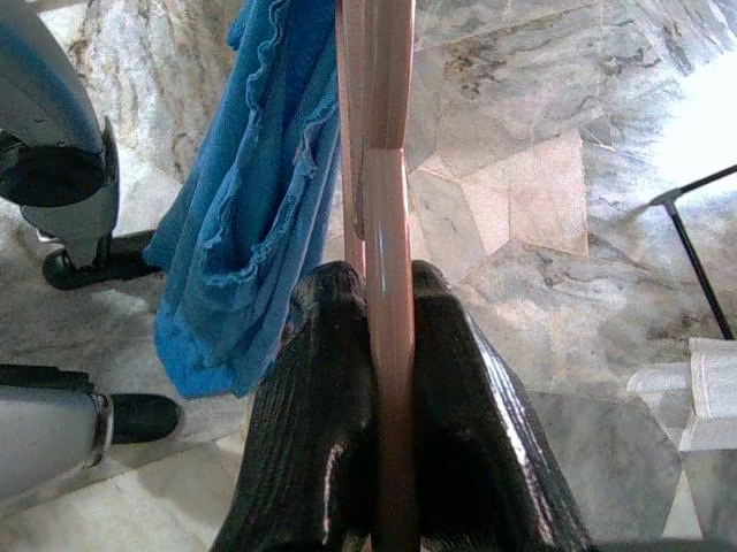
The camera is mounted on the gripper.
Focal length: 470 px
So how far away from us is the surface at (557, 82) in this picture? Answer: Approximately 114.8 cm
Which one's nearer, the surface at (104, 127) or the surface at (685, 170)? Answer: The surface at (104, 127)
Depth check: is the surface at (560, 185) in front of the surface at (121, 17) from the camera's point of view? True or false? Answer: False
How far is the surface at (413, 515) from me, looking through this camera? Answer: Approximately 6.1 cm
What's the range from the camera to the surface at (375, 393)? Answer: Approximately 6.1 cm
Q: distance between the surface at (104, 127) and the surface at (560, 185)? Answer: Approximately 92.9 cm
